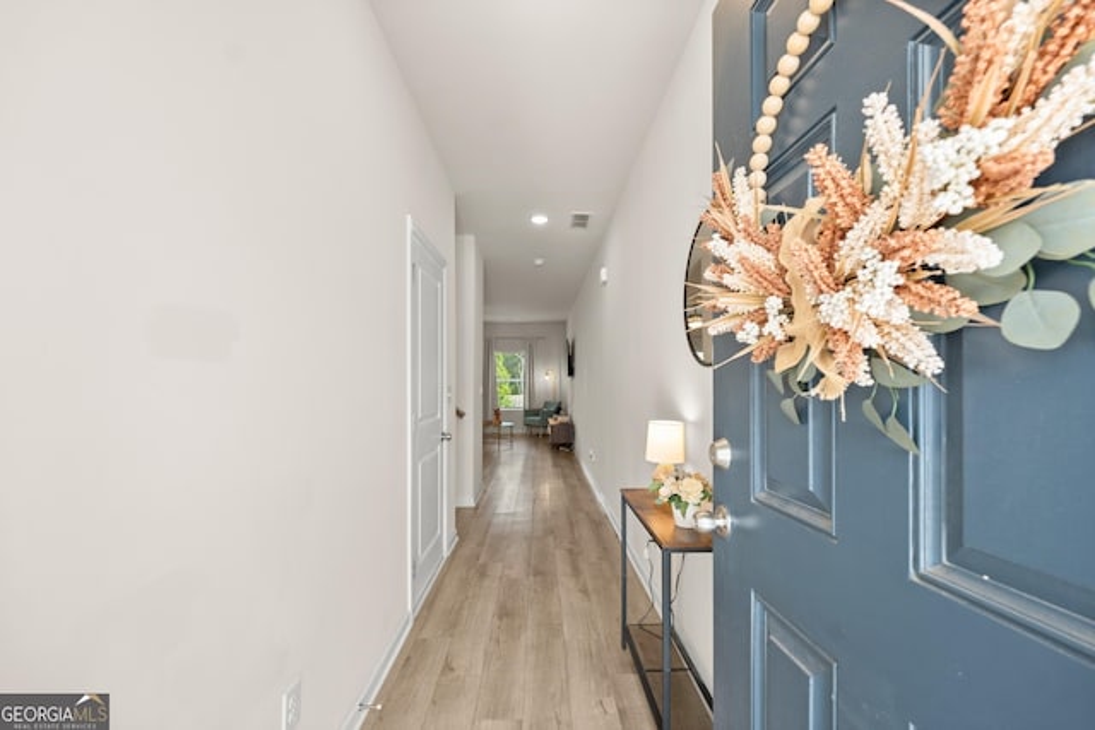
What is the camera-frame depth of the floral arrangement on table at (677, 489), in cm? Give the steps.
Edges: (650, 488), (712, 488)
True size across the line of sight ≈ 24.0 cm
Size in pixels = 712 − 650 = 62 px
Focal length ≈ 470 px
Depth = focal length × true size / size in pixels = 470 × 24.0 / 62 = 181.9 cm
